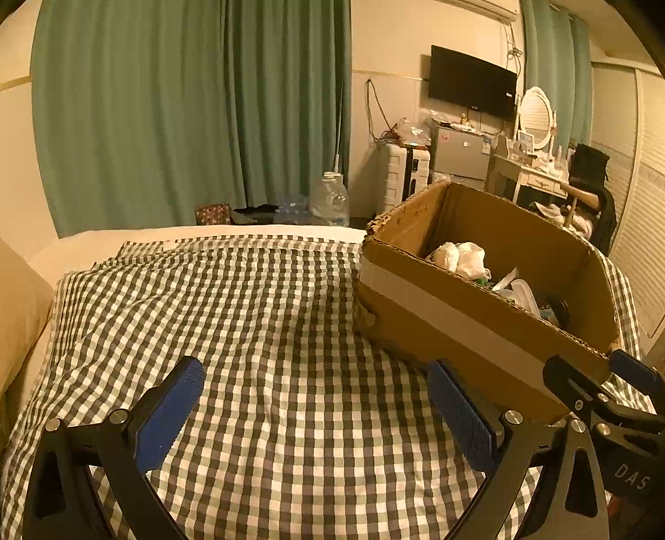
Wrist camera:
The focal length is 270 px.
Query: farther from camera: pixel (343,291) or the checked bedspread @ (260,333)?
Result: I'd go with pixel (343,291).
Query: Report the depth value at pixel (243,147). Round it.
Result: It's roughly 190cm from the lens.
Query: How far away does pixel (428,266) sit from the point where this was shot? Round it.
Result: Roughly 21cm.
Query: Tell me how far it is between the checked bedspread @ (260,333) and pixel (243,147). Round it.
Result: Best guess: 198cm.
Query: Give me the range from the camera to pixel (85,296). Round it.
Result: It's roughly 27cm from the lens.
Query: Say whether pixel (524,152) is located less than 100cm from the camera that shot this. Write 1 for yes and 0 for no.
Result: 0
